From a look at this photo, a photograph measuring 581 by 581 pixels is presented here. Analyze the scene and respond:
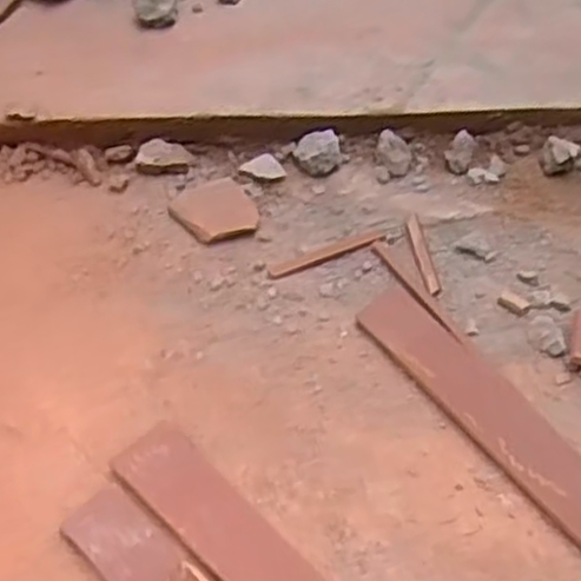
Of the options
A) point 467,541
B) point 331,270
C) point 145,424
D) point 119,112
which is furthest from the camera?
point 119,112

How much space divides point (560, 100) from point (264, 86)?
31.5 centimetres

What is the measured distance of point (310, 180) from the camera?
35.94 inches

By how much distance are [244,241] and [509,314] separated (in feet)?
0.881

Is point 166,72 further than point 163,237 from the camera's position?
Yes

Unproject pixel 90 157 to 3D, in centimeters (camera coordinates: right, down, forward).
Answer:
(-21.2, -14.1, 93.6)

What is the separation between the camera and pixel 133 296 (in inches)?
32.94

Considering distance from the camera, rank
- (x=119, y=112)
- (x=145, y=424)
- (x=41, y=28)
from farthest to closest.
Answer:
(x=41, y=28) > (x=119, y=112) > (x=145, y=424)

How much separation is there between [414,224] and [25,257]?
0.388 metres

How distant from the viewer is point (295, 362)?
0.783 metres

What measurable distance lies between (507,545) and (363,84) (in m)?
0.512

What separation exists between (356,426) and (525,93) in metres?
0.425

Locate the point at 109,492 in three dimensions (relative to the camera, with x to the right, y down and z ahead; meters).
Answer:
(-0.145, 0.161, 0.690)

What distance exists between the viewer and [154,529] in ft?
2.202

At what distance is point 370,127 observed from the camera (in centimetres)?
92.7

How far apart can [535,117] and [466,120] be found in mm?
75

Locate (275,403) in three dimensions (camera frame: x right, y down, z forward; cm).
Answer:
(-1.3, 9.9, 75.7)

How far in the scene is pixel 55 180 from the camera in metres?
0.938

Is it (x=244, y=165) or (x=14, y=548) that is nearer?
(x=14, y=548)

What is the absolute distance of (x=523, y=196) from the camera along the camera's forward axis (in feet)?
2.926

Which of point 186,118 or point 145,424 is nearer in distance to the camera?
point 145,424

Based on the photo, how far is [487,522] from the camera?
0.677m

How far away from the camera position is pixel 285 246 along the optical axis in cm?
86.9
